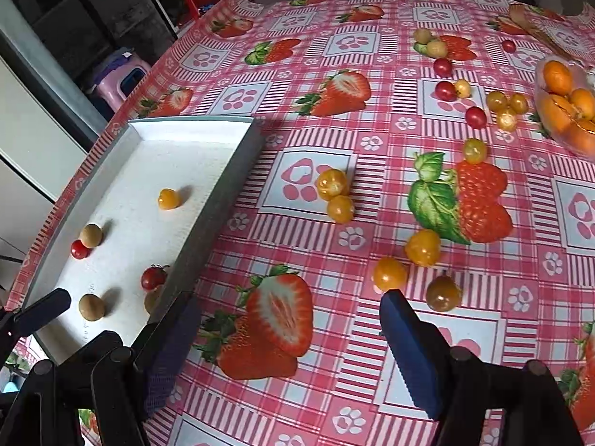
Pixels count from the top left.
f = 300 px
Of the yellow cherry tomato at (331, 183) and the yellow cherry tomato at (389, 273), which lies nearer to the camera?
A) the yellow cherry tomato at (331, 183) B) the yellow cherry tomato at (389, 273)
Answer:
B) the yellow cherry tomato at (389, 273)
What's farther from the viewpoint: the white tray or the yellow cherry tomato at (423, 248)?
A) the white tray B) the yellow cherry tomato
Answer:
A) the white tray
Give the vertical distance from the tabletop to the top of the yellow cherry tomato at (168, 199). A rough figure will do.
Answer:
23mm.
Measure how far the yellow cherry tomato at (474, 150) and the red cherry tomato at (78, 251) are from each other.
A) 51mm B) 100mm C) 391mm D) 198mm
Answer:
C) 391mm
